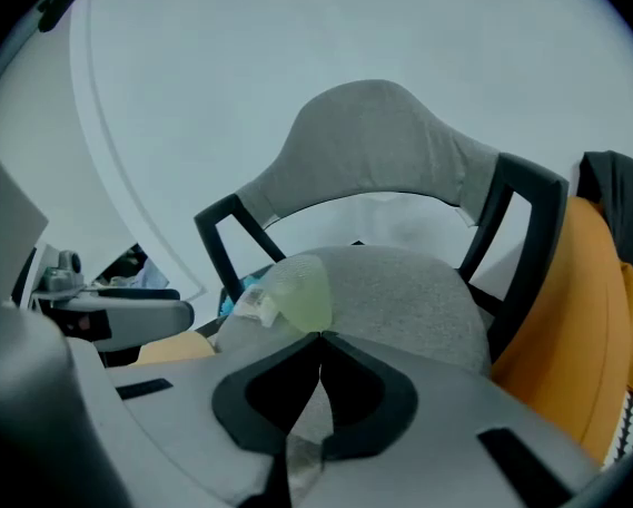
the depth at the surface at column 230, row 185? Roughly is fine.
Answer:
60 cm
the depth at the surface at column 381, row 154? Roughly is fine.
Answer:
33 cm
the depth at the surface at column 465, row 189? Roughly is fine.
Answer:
21 cm
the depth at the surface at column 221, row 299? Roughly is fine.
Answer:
63 cm
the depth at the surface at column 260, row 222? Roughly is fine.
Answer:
41 cm
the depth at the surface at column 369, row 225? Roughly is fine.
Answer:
83 cm
